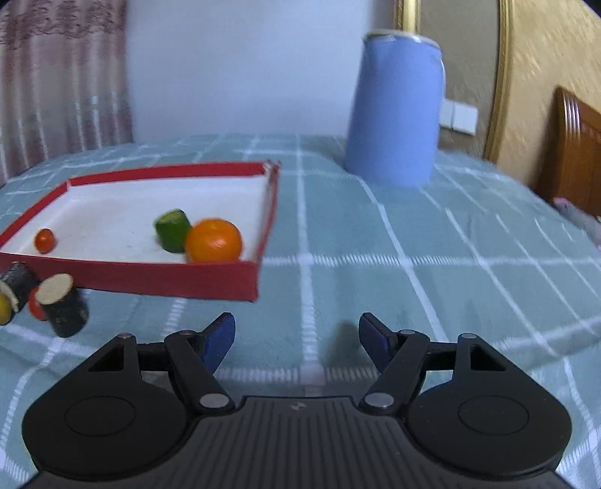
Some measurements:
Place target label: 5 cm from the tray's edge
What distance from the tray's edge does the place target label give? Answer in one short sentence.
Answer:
The label gives 5 cm.
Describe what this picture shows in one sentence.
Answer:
A black gripper with blue tips faces a table covered with a checked cloth, where a red-sided tray, some small produce-like items and a tall blue container sit.
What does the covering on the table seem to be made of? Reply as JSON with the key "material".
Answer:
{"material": "fabric"}
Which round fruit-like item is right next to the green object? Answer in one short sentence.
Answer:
The orange one is next to the green object.
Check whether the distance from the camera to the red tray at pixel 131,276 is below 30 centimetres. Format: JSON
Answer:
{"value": true}
